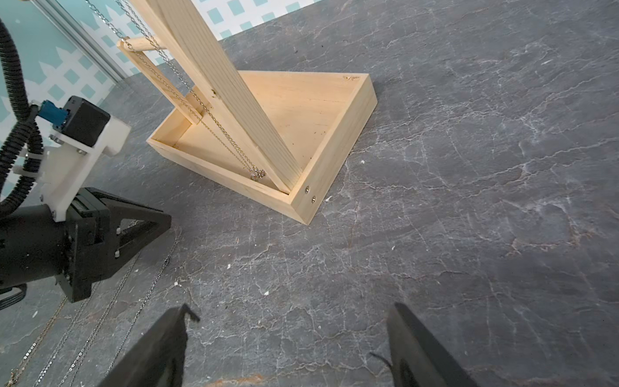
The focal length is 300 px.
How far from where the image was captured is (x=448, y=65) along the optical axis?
1.015ft

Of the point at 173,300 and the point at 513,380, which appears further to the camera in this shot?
the point at 173,300

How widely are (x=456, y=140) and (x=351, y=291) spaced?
14.9 cm

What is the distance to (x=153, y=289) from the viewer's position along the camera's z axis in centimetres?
31.0

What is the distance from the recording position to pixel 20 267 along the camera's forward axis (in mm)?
211

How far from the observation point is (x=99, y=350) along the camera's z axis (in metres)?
0.295

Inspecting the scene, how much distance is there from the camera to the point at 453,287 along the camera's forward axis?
8.16 inches

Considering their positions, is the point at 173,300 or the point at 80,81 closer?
the point at 173,300

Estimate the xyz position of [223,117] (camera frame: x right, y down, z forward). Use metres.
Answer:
(-0.060, -0.049, 0.196)

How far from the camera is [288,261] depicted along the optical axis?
0.264 m

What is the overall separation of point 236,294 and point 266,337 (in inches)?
1.91

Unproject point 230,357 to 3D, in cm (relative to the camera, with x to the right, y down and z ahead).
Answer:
(-6.4, 12.0, 24.0)

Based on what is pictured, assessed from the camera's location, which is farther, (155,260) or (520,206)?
(155,260)

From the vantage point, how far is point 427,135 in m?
0.275

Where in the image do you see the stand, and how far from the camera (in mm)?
[330,146], 271 mm

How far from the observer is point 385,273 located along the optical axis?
0.228 m

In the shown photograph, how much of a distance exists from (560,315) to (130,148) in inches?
23.34

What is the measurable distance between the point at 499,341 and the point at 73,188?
31.7 centimetres

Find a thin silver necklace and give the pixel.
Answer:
[135,23]
